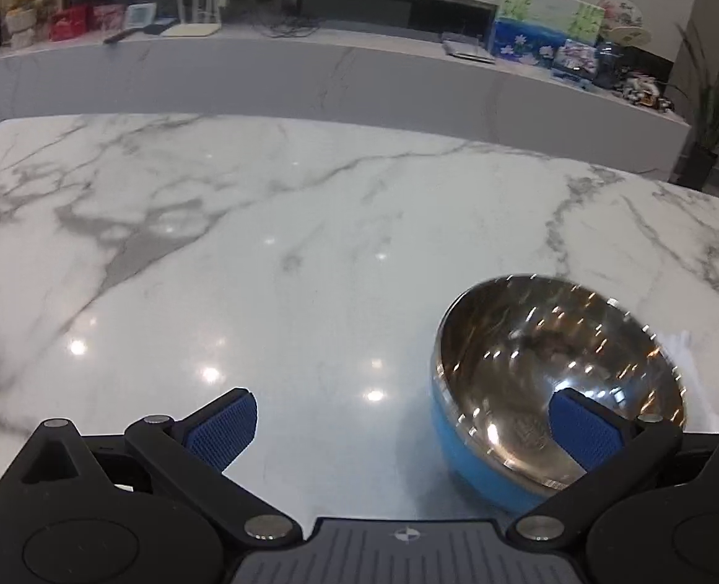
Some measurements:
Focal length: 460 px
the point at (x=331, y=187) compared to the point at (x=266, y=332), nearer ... point at (x=266, y=332)
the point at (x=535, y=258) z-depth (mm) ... 372
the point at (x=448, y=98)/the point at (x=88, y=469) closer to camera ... point at (x=88, y=469)
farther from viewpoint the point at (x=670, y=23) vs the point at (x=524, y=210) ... point at (x=670, y=23)
